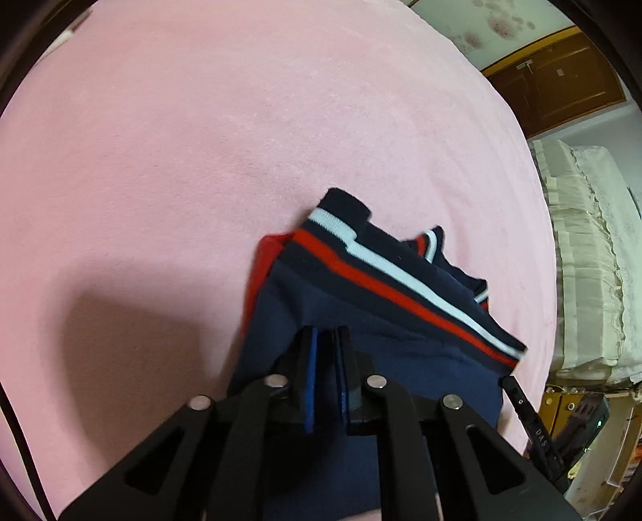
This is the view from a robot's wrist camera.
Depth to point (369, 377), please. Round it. 8 cm
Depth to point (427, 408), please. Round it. 7 cm
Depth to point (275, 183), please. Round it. 12 cm
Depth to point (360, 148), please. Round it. 14 cm
